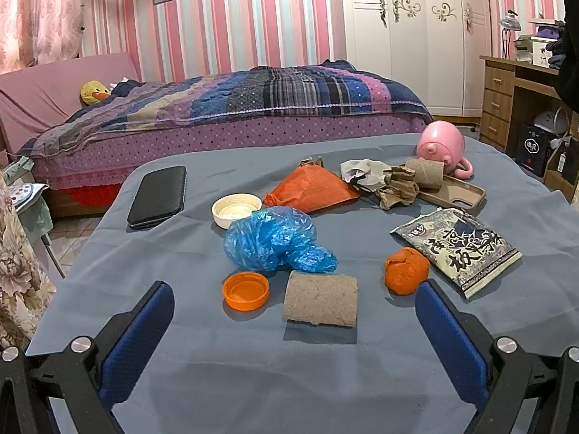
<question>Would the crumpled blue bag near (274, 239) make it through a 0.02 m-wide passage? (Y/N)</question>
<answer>N.</answer>
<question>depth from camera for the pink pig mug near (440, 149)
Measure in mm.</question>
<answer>Looks like 391 mm.</answer>
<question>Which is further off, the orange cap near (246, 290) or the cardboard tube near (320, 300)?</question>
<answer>Probably the orange cap.</answer>
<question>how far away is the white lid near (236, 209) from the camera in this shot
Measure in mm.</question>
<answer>Depth: 353 mm.</answer>
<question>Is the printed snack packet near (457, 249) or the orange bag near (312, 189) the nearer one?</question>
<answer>The printed snack packet, by the look of it.</answer>
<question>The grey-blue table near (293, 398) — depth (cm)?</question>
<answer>Maybe 15.9 cm.</answer>
